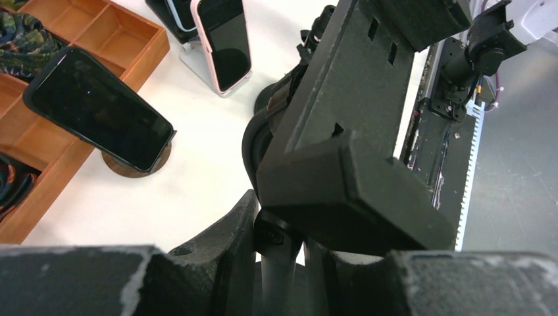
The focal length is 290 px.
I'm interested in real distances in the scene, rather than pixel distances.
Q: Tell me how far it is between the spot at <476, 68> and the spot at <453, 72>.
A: 0.046 meters.
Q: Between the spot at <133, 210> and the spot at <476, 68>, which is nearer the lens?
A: The spot at <133, 210>.
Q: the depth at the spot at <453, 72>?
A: 0.547 meters.
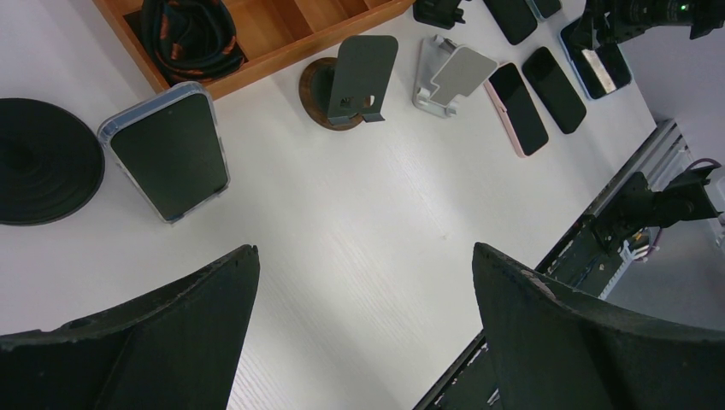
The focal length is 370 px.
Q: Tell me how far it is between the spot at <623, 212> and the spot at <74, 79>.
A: 0.822 meters.
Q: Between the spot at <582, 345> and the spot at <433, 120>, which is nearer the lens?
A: The spot at <582, 345>.
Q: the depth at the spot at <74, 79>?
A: 0.349 meters.
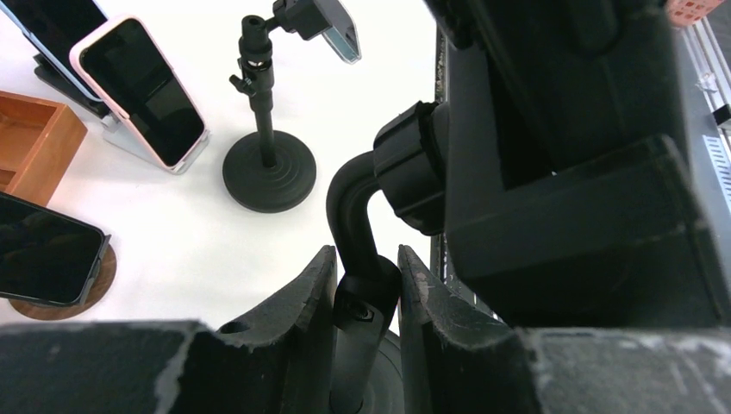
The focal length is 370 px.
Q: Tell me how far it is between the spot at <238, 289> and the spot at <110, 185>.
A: 0.193 meters.
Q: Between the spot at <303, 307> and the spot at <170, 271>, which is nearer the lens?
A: The spot at <303, 307>.
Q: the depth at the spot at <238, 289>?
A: 0.402 meters.
